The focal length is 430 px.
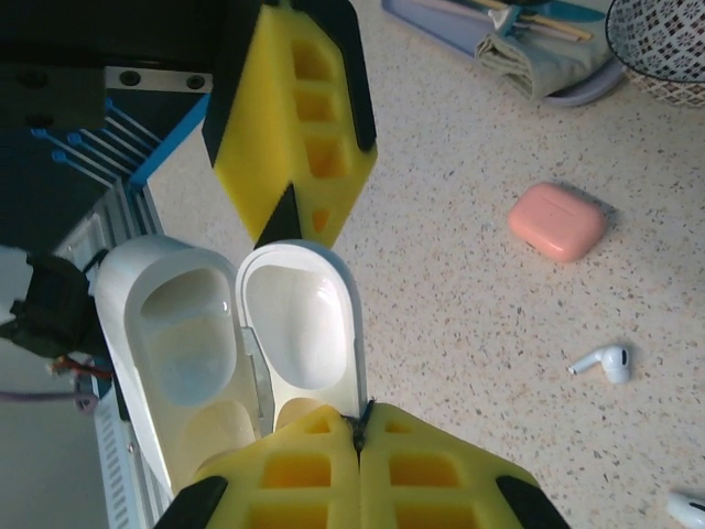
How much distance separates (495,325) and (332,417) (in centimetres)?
24.5

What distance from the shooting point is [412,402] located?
312 millimetres

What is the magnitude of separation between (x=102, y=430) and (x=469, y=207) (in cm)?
45.9

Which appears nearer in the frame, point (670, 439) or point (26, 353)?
point (670, 439)

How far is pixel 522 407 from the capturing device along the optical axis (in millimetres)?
275

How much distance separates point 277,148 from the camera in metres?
0.103

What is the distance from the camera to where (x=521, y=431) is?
27.0 centimetres

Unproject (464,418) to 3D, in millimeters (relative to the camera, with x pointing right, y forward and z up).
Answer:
(74, 290, -101)

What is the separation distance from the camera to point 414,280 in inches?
13.78

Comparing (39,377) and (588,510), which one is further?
(39,377)

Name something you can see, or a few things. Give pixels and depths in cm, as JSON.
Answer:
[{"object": "tray", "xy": [441, 28], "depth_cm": 44.1}, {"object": "pink case", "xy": [556, 219], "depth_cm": 28.8}, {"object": "white charging case", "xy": [297, 321], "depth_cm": 9.1}, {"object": "spotted bowl", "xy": [661, 44], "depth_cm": 30.0}, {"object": "folded cloth", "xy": [529, 50], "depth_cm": 32.9}]

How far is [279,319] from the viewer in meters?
0.093

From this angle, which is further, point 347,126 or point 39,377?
point 39,377

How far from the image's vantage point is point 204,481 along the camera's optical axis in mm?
61

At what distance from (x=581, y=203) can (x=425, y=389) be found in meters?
0.166

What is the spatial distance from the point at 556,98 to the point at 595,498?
27.5cm

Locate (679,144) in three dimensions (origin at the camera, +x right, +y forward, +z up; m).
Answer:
(0.218, 0.286, 0.083)

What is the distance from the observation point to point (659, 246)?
269 millimetres
